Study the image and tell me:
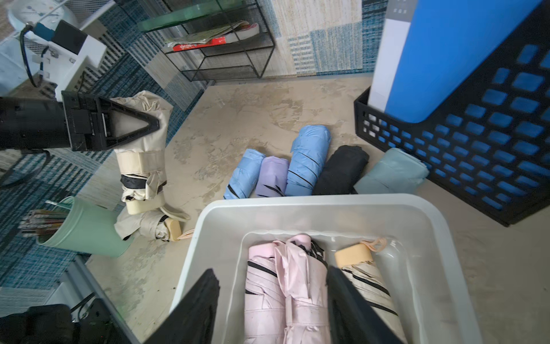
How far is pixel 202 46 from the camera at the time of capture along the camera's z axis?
1.597 feet

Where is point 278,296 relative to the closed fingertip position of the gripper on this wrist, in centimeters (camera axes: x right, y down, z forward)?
(0.9, 13.2, 20.5)

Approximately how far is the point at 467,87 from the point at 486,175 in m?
0.118

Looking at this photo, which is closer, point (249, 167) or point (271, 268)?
point (271, 268)

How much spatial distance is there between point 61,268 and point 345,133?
897 millimetres

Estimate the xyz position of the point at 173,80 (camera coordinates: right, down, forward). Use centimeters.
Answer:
(-38.8, -33.1, 76.2)

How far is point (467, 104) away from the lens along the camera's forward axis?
0.208m

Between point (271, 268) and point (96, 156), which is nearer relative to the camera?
point (271, 268)

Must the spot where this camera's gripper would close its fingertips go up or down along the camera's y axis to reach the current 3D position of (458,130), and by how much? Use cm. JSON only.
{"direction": "up", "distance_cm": 9.6}

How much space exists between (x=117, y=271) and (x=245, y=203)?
1.586ft

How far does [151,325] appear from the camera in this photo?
1.305 ft

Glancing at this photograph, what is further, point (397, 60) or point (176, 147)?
point (176, 147)

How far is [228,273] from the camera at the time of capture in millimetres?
324

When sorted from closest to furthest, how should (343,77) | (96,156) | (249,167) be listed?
(249,167) → (343,77) → (96,156)

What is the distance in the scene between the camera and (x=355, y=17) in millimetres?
452

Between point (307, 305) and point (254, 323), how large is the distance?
0.089 meters

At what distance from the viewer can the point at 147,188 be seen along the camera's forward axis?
0.299m

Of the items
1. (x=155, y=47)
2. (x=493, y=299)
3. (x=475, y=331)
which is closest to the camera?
(x=475, y=331)

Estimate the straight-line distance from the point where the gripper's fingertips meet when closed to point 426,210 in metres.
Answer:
0.173

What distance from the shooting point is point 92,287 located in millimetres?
516

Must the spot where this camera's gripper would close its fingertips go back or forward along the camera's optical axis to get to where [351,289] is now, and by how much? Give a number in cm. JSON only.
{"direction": "back", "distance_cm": 1.8}

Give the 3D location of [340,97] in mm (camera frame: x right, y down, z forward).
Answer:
(178, -175, 499)

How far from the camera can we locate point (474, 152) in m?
0.236

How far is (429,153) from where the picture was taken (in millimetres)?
293

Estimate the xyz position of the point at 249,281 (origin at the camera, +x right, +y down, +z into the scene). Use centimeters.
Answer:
(-3.7, 17.3, 32.3)

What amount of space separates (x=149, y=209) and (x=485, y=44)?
1.581ft

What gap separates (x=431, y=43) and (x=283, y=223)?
0.300 metres
